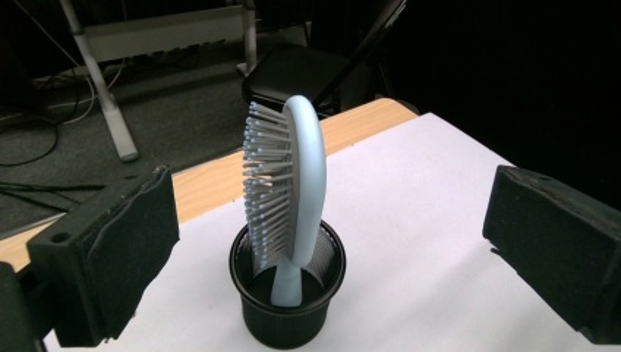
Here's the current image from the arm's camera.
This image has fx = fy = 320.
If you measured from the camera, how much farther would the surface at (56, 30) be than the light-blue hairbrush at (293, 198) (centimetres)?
116.5

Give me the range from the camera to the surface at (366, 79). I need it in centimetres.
106.0

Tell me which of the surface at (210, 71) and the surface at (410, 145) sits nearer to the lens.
surface at (410, 145)

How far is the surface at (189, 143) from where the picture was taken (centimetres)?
138.5

